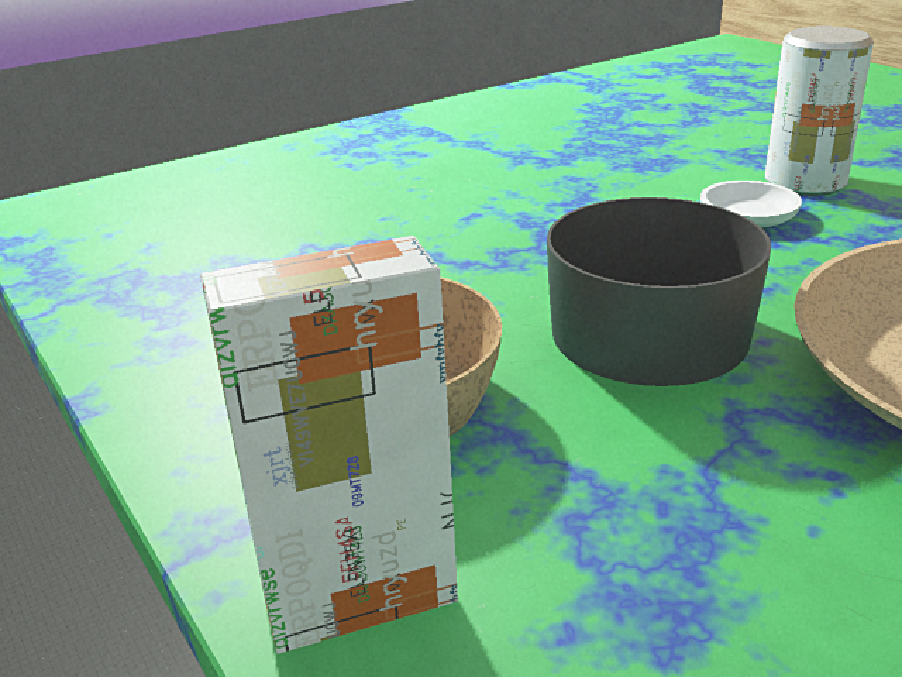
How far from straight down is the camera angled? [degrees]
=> 60 deg
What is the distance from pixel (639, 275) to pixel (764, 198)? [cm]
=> 18.9 centimetres
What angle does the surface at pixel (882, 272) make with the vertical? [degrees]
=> 50 deg
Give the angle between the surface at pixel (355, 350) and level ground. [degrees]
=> 90 deg
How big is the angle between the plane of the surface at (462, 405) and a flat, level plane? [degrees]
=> 71 deg
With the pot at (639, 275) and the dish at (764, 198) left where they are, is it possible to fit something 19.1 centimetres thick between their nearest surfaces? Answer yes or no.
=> No
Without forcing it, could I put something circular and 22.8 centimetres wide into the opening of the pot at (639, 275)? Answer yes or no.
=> No
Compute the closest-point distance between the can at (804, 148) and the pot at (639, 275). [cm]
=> 20.1 centimetres
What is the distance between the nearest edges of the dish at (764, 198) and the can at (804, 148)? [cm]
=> 2.1 centimetres
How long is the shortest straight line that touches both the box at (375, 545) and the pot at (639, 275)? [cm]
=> 16.7 centimetres
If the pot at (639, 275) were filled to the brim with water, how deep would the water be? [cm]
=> 6.2 centimetres
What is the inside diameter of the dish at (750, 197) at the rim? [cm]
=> 6.7 centimetres
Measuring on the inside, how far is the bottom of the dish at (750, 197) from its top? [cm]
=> 1.2 centimetres
